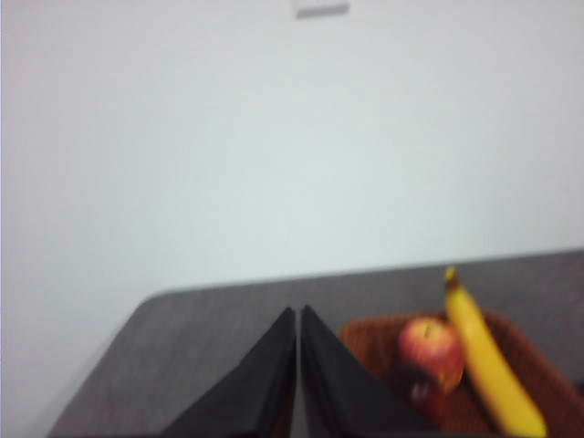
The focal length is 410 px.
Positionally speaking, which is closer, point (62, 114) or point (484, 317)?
point (484, 317)

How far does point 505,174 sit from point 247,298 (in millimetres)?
498

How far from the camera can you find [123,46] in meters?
0.628

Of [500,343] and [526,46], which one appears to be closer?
[500,343]

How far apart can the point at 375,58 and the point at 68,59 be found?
469 millimetres

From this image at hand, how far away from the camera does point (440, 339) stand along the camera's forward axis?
16.42 inches

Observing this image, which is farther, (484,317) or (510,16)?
(510,16)

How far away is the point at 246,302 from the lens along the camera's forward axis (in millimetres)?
703

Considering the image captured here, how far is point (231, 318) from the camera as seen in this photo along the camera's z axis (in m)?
0.661

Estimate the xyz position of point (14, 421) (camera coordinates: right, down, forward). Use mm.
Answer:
(-562, 399, 814)

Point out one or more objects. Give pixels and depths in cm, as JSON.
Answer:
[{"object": "red-and-yellow apple", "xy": [429, 350], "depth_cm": 41.0}]

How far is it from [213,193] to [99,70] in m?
0.252

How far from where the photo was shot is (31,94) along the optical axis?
2.093ft

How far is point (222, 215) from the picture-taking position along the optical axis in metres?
0.719

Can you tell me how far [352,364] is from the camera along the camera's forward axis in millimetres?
88

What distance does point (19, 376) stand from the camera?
0.784 m

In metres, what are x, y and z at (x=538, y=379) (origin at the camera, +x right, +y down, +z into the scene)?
(0.227, 0.151, 0.393)

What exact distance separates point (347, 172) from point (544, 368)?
0.414 meters
